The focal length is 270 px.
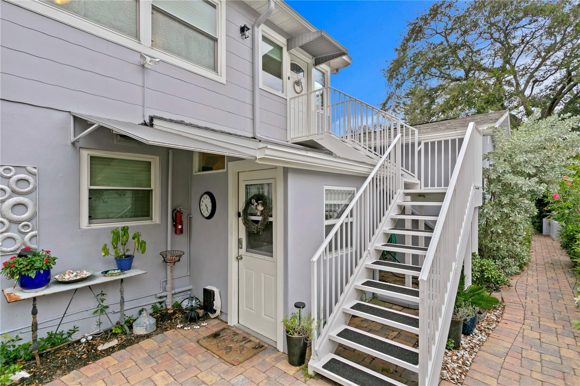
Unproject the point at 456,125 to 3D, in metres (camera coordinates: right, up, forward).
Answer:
(3.57, 1.44, 5.81)

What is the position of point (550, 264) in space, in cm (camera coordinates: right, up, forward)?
(683, -187, 709)

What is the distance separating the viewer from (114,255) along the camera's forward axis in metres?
3.76

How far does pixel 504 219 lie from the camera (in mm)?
5680

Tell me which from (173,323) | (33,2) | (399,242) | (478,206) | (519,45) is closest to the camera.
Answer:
(33,2)

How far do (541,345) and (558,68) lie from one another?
15.3 meters

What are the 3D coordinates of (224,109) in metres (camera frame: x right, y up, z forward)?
(-1.13, 1.43, 4.66)

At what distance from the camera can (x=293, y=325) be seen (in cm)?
313

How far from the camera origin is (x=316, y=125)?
19.8 ft

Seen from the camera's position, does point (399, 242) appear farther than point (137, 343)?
Yes

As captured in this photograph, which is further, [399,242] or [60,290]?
[399,242]

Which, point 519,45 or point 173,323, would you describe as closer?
point 173,323

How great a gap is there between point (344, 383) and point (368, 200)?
2.21m

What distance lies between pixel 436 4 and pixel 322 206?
15734 millimetres

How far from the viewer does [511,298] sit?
491 cm

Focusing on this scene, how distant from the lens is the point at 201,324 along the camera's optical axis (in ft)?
13.4

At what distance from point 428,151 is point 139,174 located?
584 cm

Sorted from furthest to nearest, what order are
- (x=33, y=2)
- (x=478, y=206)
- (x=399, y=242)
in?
1. (x=399, y=242)
2. (x=478, y=206)
3. (x=33, y=2)

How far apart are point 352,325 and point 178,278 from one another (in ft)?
9.62

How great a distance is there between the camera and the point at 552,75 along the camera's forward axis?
13156 millimetres

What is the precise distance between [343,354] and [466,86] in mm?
14268

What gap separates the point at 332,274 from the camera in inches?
139

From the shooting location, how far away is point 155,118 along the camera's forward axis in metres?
3.80
